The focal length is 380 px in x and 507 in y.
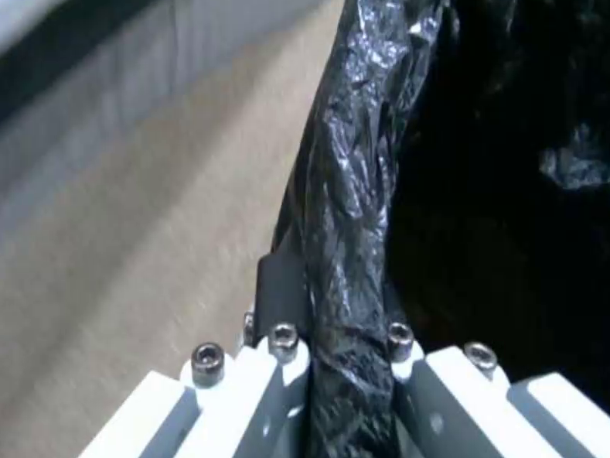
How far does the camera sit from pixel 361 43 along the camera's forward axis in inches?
5.01

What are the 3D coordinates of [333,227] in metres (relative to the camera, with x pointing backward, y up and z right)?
(-0.104, 0.000, 0.008)

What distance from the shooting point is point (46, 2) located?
0.826 ft

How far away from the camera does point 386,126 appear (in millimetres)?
120

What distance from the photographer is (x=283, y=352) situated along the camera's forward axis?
9.1 cm

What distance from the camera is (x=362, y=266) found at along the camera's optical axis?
0.100m

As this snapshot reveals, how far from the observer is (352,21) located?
129mm

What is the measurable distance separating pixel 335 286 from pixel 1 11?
9.97 inches

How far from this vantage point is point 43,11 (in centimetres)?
25.5

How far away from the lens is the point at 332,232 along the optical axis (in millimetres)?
104

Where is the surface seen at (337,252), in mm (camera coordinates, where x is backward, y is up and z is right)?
(-101, -5, 9)

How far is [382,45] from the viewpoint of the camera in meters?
0.128

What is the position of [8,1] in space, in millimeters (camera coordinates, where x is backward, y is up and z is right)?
(-221, 104, -181)
